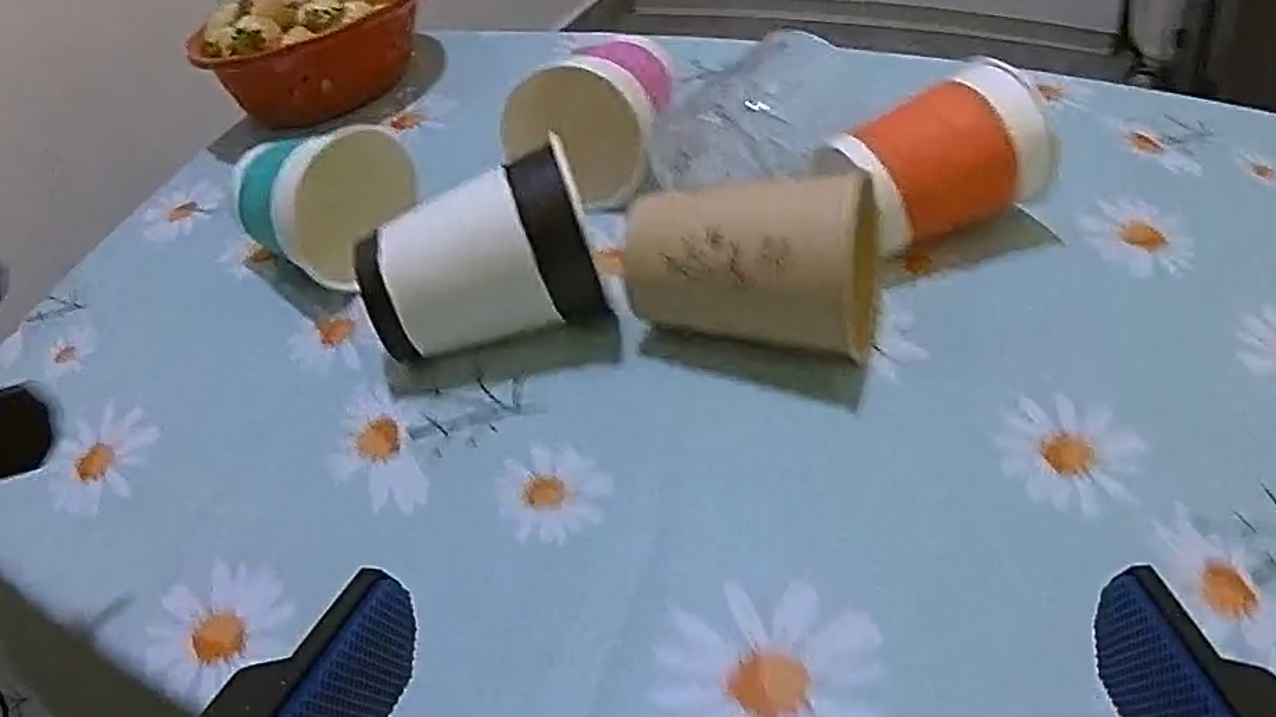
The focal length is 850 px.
Suppose the brown cup located at (746, 260) is rotated so it points at the printed cup located at (493, 260). Does it then point left or right in the camera's view? left
Would the left-right distance between the brown cup located at (746, 260) and the printed cup located at (493, 260) start shrinking if the brown cup located at (746, 260) rolled toward the left of the picture? yes
